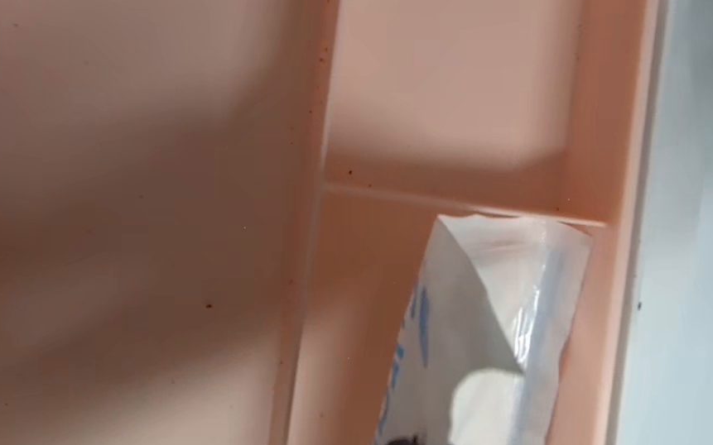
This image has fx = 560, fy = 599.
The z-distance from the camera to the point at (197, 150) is 12.1 cm.
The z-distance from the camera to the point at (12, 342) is 12.9 cm.
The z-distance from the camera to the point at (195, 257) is 12.8 cm.
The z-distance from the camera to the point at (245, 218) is 12.7 cm.
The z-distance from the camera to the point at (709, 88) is 14.6 cm.
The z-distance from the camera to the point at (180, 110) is 11.9 cm.
